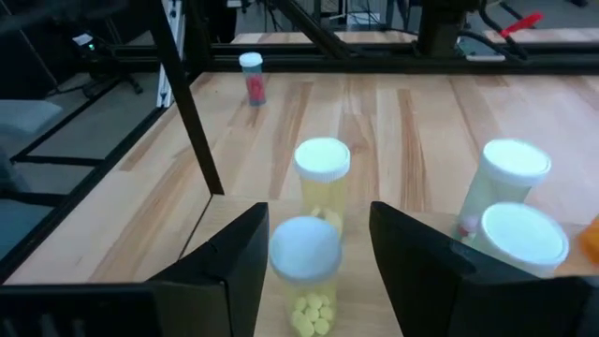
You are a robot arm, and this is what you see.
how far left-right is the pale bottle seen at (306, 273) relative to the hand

Close to 0.3 inches left.

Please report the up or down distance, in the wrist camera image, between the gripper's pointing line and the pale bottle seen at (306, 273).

Just 0.5 inches down.

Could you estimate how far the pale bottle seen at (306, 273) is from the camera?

Close to 3.9 inches.

